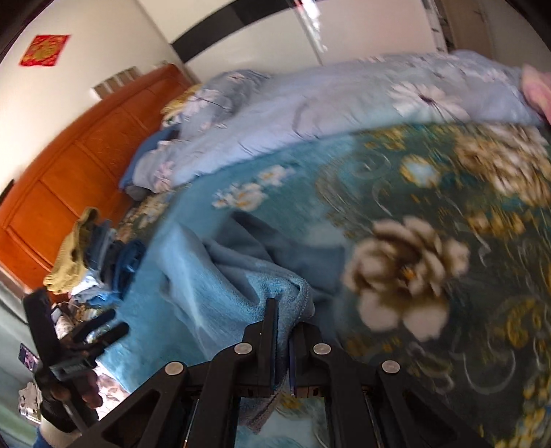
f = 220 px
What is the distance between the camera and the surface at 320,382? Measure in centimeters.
6.3
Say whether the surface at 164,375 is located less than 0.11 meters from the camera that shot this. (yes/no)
yes
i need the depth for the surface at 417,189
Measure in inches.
11.7
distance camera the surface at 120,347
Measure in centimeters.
35.9
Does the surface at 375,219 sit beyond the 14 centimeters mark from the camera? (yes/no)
yes
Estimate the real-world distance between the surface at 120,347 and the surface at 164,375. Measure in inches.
19.3
